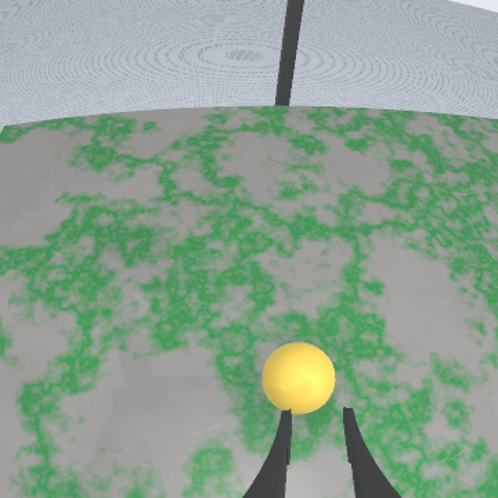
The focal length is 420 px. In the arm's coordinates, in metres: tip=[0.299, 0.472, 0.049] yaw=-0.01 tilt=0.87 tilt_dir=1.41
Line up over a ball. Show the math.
Ball: at (298, 378)
Where the gripper would land if it went straight down: (296, 450)
Offset right in the image ≈ -0.003 m
Offset up in the image ≈ 0.030 m
Image right, in the arm's axes = (cos(yaw), sin(yaw)) = (cos(-0.01), sin(-0.01)) = (1.000, -0.010)
Image up, in the arm's axes = (-sin(yaw), cos(yaw)) = (0.010, 1.000)
Move = offset right · image right + offset up · image up = -0.003 · (1.000, -0.010) + 0.030 · (0.010, 1.000) = (-0.003, 0.030) m
Goal = tip + move = (0.299, 0.472) + (-0.003, 0.030) = (0.296, 0.502) m
Length of the move = √((-0.003)² + 0.030²) = 0.030 m
Lined up before the move (within 0.02 m)? 0.030 ≥ 0.02, so no
